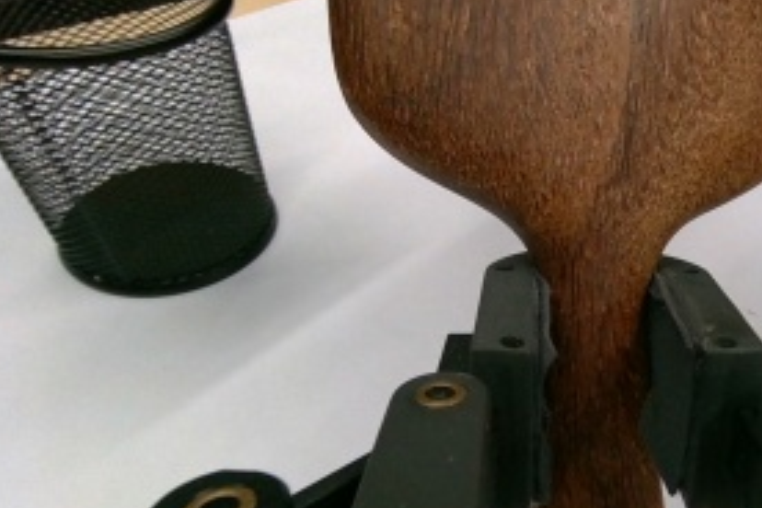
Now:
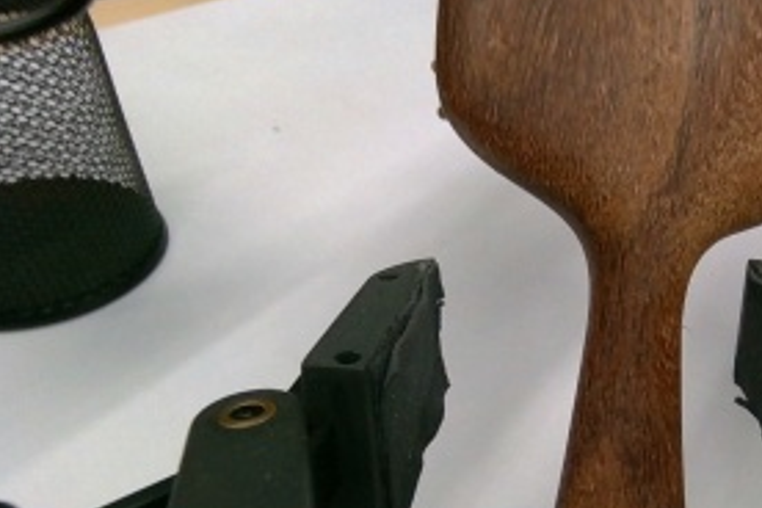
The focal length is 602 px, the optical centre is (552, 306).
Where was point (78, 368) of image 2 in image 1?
[209, 331]
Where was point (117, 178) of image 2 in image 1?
[235, 163]
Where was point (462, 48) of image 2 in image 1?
moved
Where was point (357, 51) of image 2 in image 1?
hidden
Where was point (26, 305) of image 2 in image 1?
[166, 274]
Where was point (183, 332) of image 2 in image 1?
[294, 303]
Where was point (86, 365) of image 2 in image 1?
[215, 329]
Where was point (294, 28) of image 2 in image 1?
hidden
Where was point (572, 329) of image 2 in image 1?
hidden
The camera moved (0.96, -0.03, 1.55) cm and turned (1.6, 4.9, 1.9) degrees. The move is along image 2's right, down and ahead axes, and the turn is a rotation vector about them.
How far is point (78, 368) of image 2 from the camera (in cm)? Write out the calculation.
Match in image 1: (209, 331)
Lens distortion: small
With the camera's turn undone = (209, 331) rotated by (-1.6, -4.9, -1.9) degrees = (138, 363)
Parallax in x = 138 - 78 = 60 px
Pixels from centre = 138 - 552 = -414 px
Depth = (focal length × move right - pixels from centre × move ahead) / parallax = (602 × 0.96 - (-414) × 1.55) / 60 = (577.92 - (-641.7)) / 60 = 1219.62 / 60 = 20.3 cm
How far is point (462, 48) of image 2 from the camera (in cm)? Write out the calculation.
Match in image 1: it moved, so can't triangulate
Depth ≈ 10.1 cm
